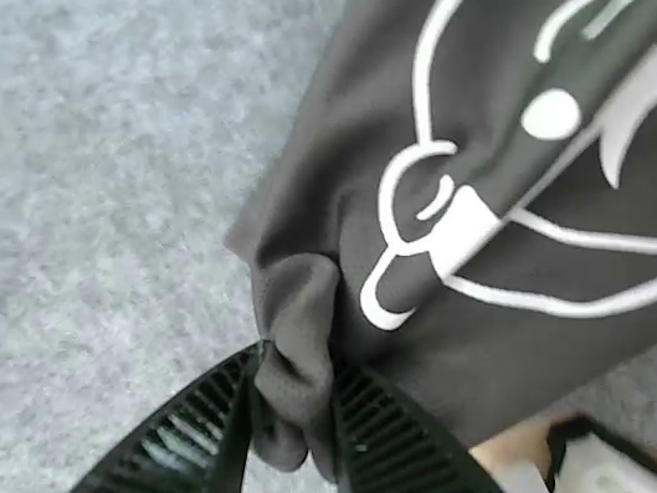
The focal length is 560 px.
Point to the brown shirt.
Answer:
[504, 211]

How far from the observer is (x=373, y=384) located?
0.113 m

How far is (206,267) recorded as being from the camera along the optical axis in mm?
181

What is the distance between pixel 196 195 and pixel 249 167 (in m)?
0.019

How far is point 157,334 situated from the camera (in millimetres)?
189

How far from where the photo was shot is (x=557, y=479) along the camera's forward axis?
7.54 inches

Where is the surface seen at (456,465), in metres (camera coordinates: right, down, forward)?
(0.020, 0.034, 0.088)

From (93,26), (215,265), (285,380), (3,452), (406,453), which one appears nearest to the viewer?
(406,453)

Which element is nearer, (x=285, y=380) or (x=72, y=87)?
(x=285, y=380)

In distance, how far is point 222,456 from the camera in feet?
0.301

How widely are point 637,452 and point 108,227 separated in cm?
18.5

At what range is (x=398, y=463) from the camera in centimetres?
9.0

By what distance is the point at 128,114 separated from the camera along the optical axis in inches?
6.57

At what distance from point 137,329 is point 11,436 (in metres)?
0.070

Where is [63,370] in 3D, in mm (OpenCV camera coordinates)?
(-93, 43, 196)

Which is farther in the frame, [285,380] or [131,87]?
[131,87]

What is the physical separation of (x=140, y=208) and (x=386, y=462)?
0.388 ft

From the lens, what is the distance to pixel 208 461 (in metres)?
0.089
